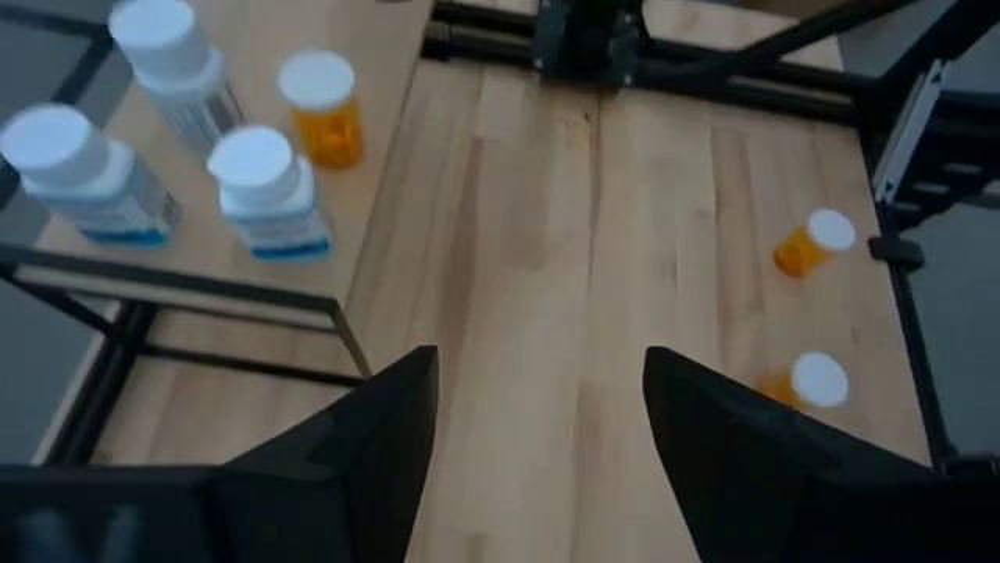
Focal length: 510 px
Distance between the white bottle @ (88,177) and the white round cap @ (317,72) please
Tell me briefly.
Best guess: 0.134 m.
Quick one: depth of the white round cap @ (317,72)? Tell me briefly.
Maybe 0.305 m.
Tell me the width of the white round cap @ (317,72) in the real world. Tell me briefly.
Best guess: 0.044 m.
distance camera the white bottle @ (88,177)
Tell me briefly.
0.259 m from the camera.
